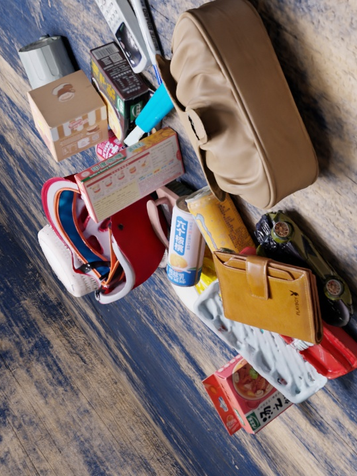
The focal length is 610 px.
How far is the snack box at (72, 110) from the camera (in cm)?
93.0
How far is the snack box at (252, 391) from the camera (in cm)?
97.3
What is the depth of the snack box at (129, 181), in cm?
86.6
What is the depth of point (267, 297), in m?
0.693
